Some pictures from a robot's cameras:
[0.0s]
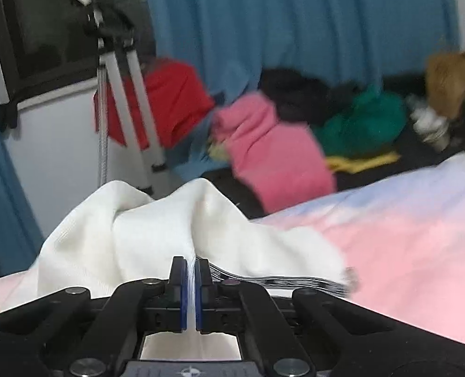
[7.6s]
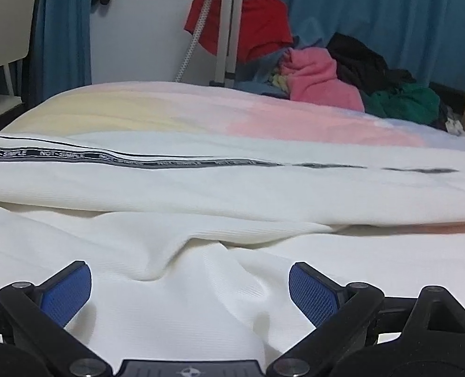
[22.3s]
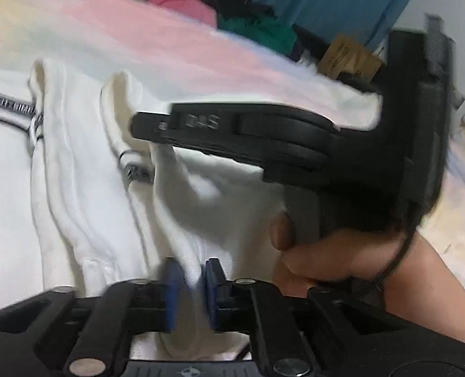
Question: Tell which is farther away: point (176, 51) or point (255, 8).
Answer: Point (255, 8)

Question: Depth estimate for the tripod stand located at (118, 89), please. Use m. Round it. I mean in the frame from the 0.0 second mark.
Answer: 0.9 meters

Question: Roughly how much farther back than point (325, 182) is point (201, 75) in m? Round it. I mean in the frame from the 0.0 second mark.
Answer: 0.4 meters

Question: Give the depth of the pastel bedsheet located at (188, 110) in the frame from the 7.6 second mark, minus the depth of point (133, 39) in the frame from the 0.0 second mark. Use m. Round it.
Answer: -0.6 meters

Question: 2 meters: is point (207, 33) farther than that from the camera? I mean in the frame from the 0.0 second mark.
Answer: No

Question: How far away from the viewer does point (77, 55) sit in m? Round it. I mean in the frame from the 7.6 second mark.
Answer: 1.6 meters

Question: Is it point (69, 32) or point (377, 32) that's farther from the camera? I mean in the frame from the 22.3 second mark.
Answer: Point (377, 32)

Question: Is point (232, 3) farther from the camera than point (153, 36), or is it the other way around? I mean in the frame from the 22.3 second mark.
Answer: Point (232, 3)

